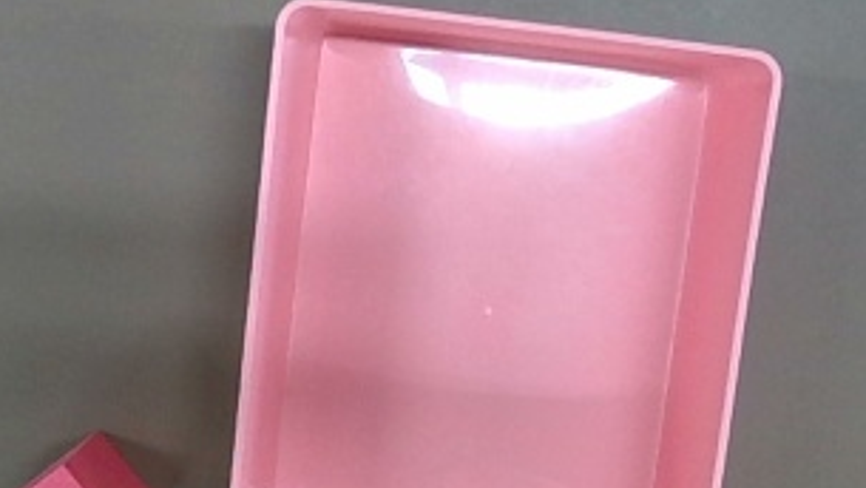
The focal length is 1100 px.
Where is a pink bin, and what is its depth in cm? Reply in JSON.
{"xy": [509, 208], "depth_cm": 62.2}
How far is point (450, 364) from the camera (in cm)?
63.3
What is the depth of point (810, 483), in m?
0.64
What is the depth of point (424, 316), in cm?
63.0
